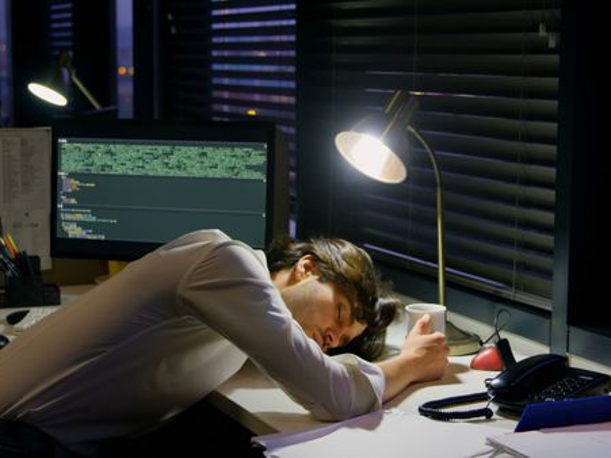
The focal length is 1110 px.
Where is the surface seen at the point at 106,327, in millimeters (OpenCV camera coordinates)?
(-364, 180, 2040)

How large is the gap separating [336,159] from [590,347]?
116 centimetres

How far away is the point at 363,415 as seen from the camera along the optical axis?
2008mm

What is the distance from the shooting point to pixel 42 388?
6.66 ft

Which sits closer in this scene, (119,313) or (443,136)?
(119,313)

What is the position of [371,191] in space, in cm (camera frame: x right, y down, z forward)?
(19, -11, 319)

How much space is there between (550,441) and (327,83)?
1.73 m

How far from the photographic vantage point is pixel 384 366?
2158 millimetres

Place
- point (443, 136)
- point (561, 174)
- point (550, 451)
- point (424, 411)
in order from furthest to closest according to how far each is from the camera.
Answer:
point (443, 136), point (561, 174), point (424, 411), point (550, 451)

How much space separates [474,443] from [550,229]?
82 centimetres

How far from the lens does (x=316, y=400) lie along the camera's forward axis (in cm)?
195

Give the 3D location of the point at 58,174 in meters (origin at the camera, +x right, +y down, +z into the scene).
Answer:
(-0.66, -0.15, 2.99)

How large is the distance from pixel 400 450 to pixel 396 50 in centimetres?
145

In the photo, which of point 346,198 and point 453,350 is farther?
point 346,198

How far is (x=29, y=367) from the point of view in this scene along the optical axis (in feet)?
6.72

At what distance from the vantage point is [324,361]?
1.99m

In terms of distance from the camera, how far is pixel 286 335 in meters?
1.95

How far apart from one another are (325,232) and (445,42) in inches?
30.7

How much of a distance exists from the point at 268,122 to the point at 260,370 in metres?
0.88

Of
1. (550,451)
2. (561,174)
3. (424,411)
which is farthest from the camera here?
(561,174)

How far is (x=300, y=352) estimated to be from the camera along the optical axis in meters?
1.95

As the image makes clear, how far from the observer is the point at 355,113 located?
317cm
